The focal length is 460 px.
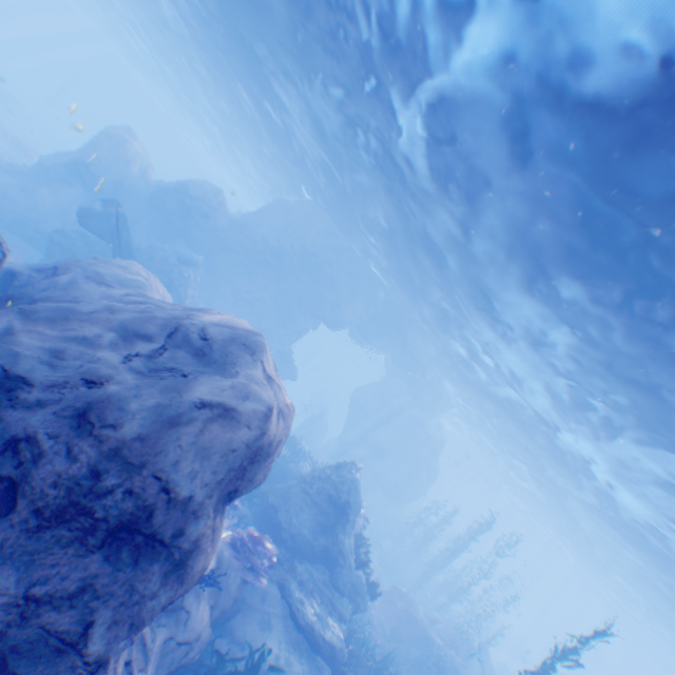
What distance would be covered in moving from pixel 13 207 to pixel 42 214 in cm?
121

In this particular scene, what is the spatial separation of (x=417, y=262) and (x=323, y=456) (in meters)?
22.4

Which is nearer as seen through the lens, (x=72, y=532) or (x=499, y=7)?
(x=72, y=532)

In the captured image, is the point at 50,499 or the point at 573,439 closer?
the point at 50,499

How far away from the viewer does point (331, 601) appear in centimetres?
1346

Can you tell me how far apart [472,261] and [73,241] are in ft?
54.4

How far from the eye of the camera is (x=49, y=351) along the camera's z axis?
18.2ft

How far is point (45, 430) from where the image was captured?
4.67m

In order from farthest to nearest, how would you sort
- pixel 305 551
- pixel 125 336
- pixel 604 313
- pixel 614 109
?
pixel 305 551 > pixel 604 313 > pixel 614 109 > pixel 125 336

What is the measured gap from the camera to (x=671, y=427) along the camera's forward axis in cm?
1371

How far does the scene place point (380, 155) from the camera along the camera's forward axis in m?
17.1

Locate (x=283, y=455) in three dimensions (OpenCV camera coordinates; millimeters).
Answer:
(-2813, 6081, 23016)

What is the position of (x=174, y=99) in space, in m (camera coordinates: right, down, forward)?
(-16.89, -24.25, 48.74)

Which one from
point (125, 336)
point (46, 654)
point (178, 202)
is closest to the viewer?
point (46, 654)

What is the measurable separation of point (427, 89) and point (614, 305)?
283 inches

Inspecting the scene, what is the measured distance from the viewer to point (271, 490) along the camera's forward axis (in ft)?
52.6

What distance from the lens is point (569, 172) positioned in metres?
10.0

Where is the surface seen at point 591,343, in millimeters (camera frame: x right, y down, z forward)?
(7657, 231, 14125)

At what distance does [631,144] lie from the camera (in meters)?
8.36

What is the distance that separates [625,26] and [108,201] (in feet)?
60.4

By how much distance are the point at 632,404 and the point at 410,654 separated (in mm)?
17451

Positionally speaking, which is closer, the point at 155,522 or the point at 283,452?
the point at 155,522

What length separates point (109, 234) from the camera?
18903mm
